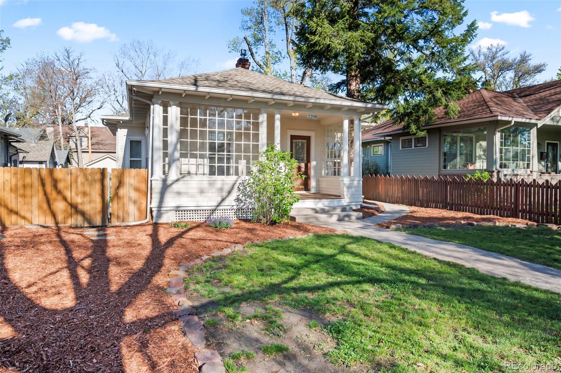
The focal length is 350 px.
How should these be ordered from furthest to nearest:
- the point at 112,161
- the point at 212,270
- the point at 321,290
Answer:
the point at 112,161 → the point at 212,270 → the point at 321,290

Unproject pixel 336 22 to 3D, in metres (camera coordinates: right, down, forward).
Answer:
(2.35, -6.95, 14.79)

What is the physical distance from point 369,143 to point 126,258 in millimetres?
21104

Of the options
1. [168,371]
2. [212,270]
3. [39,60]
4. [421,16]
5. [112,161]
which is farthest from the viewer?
[112,161]

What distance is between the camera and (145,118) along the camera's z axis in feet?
43.2

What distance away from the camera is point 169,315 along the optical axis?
340 cm

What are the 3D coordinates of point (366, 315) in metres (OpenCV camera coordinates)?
(0.84, 1.26, 3.41)

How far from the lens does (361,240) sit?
6.98 m

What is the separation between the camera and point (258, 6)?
26625 mm

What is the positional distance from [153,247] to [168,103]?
4.73 meters

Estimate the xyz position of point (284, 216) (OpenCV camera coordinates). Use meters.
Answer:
(0.11, 0.79, 9.20)

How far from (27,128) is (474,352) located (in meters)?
38.0

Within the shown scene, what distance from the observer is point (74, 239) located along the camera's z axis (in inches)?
266

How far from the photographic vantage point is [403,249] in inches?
247

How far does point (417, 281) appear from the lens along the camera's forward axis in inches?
176

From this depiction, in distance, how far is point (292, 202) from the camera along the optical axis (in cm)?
887

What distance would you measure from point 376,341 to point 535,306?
6.72 ft

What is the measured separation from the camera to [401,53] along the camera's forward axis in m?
14.7

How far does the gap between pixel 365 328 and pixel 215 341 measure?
4.31 feet

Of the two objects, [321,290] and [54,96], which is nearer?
[321,290]

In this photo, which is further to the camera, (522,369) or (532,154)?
(532,154)

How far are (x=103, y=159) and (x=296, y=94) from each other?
35952mm

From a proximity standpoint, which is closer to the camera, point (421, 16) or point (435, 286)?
point (435, 286)
